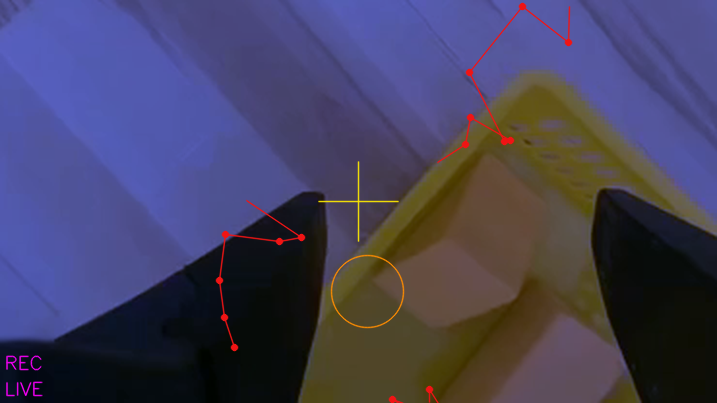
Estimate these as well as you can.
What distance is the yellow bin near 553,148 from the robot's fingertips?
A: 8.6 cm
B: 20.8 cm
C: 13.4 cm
A
